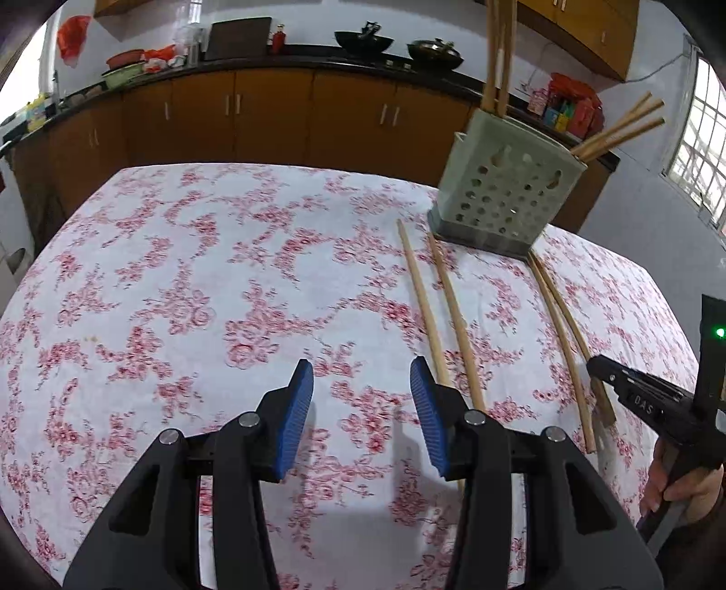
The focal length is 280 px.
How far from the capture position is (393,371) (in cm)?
17.3

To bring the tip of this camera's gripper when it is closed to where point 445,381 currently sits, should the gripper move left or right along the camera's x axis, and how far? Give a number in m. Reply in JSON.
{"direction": "right", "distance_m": 0.054}

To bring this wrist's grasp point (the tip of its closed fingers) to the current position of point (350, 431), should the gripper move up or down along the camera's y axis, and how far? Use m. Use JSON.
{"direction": "down", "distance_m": 0.041}

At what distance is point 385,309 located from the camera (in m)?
0.21

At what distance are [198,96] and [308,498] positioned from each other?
5.088 feet

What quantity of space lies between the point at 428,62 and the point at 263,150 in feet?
3.24

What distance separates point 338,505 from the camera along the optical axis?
11.2 cm

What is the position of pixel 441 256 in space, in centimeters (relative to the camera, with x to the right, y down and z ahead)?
(7.8, -3.8, 26.5)

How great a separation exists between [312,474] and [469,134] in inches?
10.93

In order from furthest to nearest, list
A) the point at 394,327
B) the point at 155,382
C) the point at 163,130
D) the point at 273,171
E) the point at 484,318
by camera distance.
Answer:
the point at 163,130 > the point at 273,171 > the point at 484,318 > the point at 394,327 > the point at 155,382

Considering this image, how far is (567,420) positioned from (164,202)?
0.45m

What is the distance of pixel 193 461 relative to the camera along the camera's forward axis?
0.205 ft

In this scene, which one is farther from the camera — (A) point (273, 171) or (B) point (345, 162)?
(B) point (345, 162)

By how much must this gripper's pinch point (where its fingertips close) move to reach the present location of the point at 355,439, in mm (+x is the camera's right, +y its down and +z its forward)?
(-4, 45, 9)

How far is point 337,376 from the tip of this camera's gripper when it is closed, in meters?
0.04

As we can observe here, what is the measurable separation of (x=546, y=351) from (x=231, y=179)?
1.253 feet

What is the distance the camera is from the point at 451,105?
1058mm

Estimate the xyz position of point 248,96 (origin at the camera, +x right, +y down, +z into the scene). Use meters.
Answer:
(-0.530, -0.928, 0.987)

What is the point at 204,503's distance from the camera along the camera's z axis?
9.6 centimetres

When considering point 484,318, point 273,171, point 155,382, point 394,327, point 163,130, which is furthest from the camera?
point 163,130

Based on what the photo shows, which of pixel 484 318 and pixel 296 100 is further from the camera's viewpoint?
pixel 296 100

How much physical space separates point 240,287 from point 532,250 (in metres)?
0.34

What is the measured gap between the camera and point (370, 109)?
1091mm

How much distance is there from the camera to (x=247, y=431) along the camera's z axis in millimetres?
72

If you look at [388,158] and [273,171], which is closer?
[273,171]

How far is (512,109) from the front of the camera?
105.2 centimetres

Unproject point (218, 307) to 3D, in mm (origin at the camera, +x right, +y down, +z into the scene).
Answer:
(-101, 8, 178)
